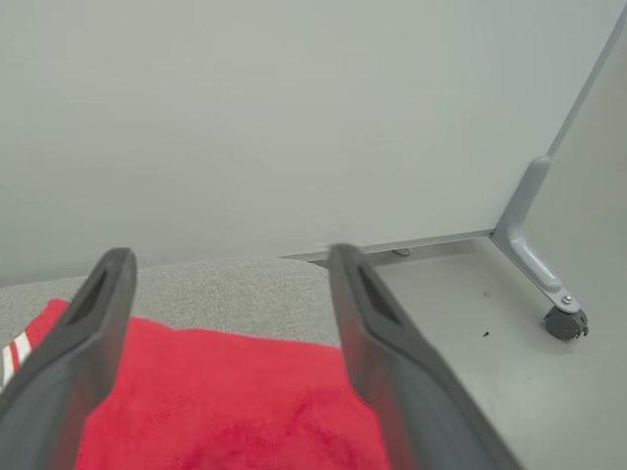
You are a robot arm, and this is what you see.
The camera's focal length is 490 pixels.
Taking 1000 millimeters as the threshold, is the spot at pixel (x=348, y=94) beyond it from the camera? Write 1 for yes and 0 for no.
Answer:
0
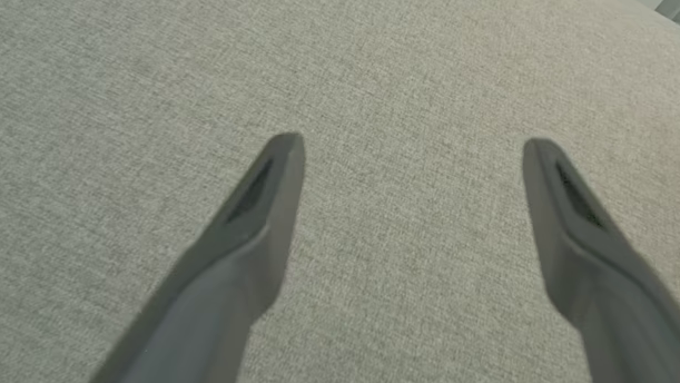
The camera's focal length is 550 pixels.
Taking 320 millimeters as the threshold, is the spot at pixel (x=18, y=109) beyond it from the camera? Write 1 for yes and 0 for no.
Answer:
0
